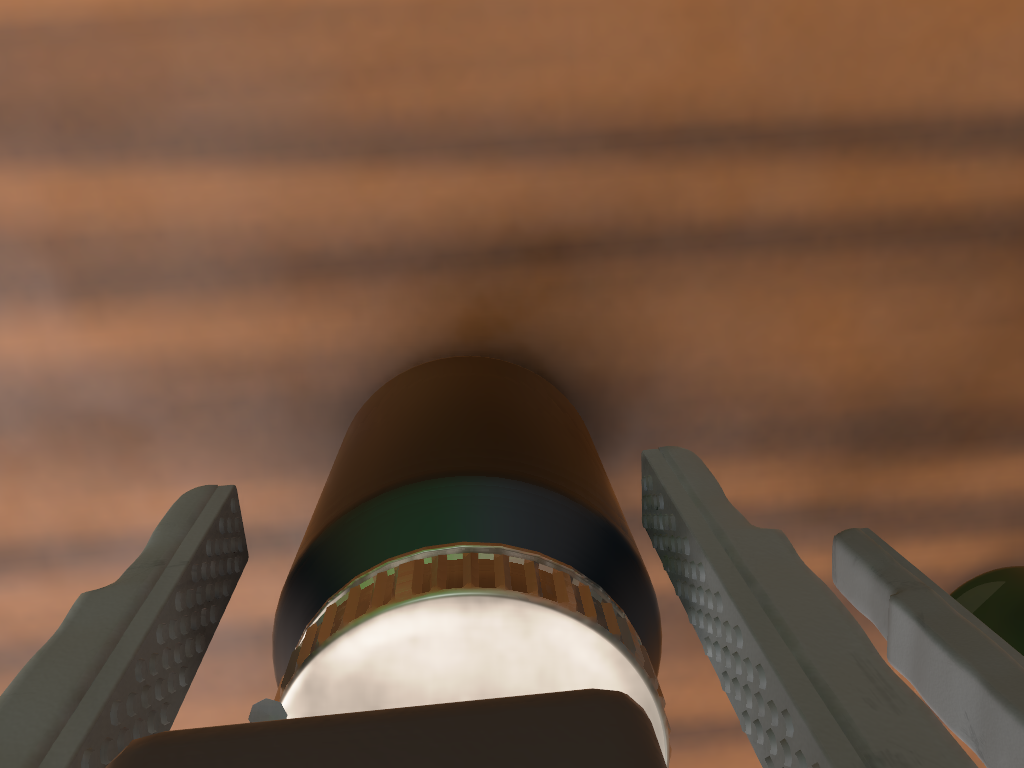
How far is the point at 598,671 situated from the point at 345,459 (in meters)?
0.084

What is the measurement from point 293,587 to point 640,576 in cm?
6.4

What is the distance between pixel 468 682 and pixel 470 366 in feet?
0.346

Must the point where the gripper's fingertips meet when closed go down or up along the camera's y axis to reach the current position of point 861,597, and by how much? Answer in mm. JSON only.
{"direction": "down", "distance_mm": 32}

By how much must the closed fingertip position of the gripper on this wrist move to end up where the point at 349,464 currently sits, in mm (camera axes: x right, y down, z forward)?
(-22, -7, 11)

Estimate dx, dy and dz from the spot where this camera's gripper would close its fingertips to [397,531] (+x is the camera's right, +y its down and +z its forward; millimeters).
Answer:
(-6, 1, -24)

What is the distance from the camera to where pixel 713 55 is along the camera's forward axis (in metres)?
0.214

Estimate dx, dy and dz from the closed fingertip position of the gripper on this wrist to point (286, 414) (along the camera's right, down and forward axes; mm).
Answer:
(-51, -16, 69)

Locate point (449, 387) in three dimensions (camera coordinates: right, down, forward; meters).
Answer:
(-0.015, 0.001, 0.200)

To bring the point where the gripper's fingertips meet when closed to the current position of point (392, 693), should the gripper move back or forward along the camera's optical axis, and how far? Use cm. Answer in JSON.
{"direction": "back", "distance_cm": 4.2}

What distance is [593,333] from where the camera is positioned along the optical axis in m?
0.235

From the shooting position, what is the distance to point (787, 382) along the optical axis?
24.4 centimetres

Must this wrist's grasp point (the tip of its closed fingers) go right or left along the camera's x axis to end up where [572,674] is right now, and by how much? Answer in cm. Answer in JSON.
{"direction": "right", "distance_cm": 2.3}

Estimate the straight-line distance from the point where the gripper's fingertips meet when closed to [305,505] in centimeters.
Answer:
9.2

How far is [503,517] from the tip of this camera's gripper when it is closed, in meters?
0.027

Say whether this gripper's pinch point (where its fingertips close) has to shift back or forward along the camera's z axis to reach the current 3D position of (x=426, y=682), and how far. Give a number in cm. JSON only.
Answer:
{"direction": "back", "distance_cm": 4.2}

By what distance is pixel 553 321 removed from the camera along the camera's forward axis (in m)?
0.233

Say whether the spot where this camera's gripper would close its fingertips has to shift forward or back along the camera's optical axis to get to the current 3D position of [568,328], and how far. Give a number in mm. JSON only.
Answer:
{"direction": "forward", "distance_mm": 67}

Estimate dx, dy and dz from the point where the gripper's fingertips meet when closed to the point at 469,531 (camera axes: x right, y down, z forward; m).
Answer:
(0.006, 0.001, -0.026)

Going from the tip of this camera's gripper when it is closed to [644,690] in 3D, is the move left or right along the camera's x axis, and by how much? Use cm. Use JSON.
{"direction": "right", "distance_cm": 3.4}
